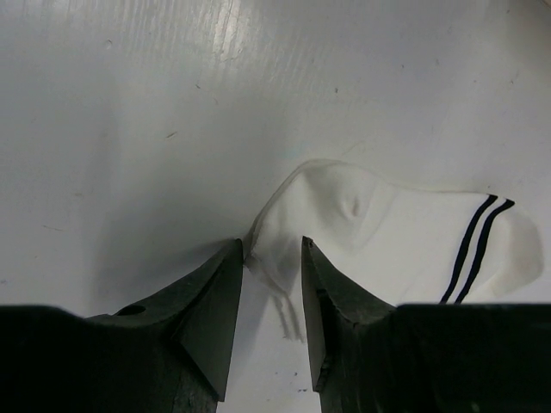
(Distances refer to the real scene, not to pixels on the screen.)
Estimate the distance that separates the spot at (40, 297) and the spot at (133, 209). Roughly is fine.
5 cm
Is the camera closer to the spot at (419, 64) than to the spot at (127, 117)?
A) Yes
B) No
B)
Camera-to-spot at (133, 209) range?
A) 13 cm
B) 8 cm
C) 5 cm
D) 3 cm
A)
Compute the depth of the spot at (40, 297) in camera coordinates.
A) 3 cm
B) 6 cm
C) 13 cm
C)
